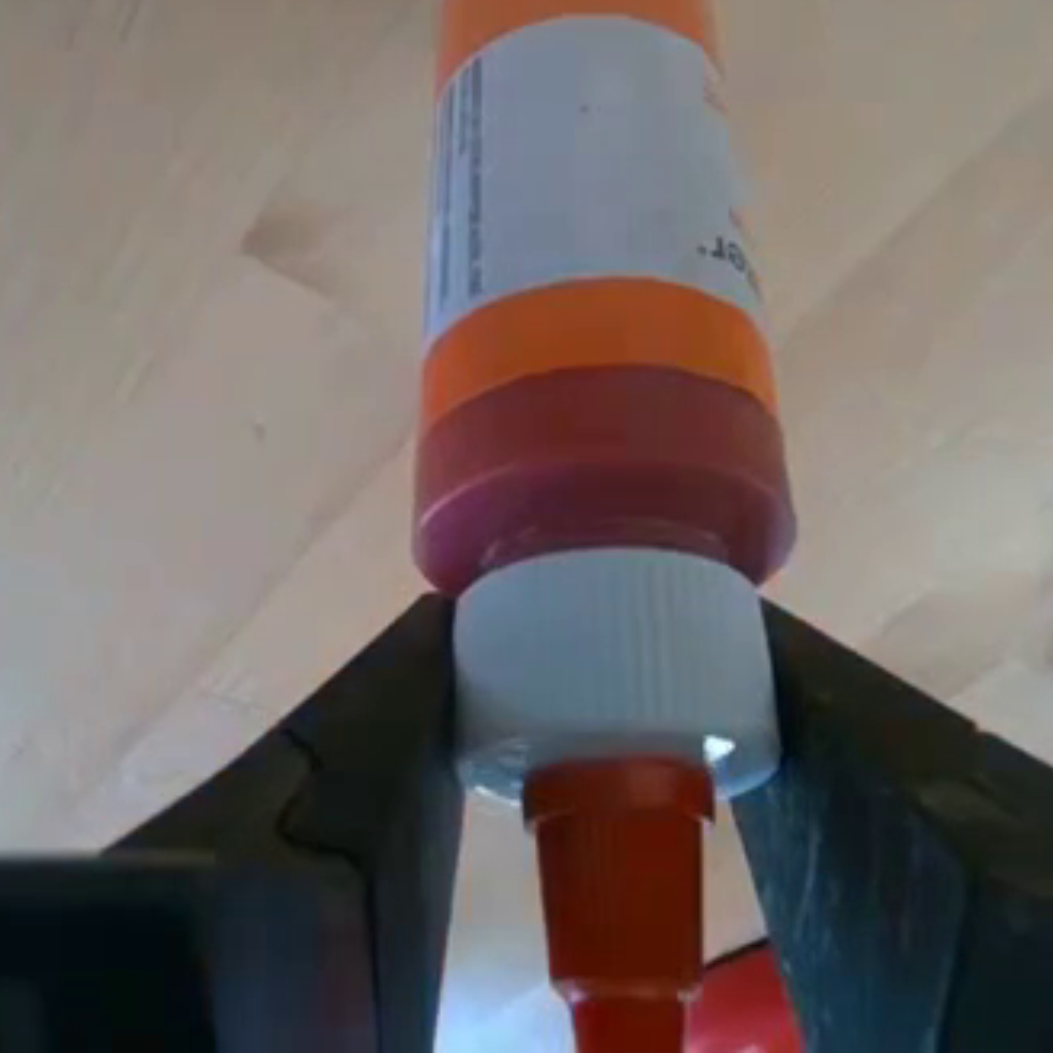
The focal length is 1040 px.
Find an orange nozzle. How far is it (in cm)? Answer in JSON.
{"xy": [617, 810], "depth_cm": 8.1}
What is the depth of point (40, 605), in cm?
21.1
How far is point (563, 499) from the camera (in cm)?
8.8
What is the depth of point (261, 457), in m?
0.195
